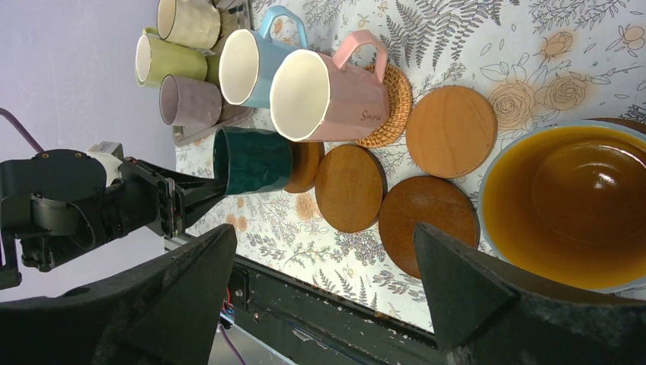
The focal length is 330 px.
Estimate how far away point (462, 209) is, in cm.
31.3
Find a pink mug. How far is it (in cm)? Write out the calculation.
Pixel: (308, 106)
Opposite edges: (271, 88), (383, 84)
Span in pixels = √((383 − 271)² + (88 − 84)²) = 112 px
Real span ≈ 11.3 cm
Distance = focal length × real span ÷ span in pixels = 330 × 11.3 ÷ 112 = 33.3 cm
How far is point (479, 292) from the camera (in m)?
0.084
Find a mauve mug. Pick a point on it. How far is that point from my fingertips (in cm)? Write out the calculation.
Where the fingertips would meet: at (324, 226), depth ≈ 14.9 cm
Mauve mug: at (189, 96), depth ≈ 56.7 cm
Ahead = object depth − fingertip depth = 56.7 − 14.9 = 41.8 cm
Right of the fingertips ≈ -23.6 cm
Down from the fingertips ≈ -17.3 cm
Total distance = √(ahead² + right² + down²) = √(41.8² + (-23.6)² + (-17.3)²) = 51.0 cm
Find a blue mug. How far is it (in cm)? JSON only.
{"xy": [254, 53], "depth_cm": 36.5}
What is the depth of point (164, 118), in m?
0.598
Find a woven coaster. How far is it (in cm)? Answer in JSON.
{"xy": [384, 136], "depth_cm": 37.2}
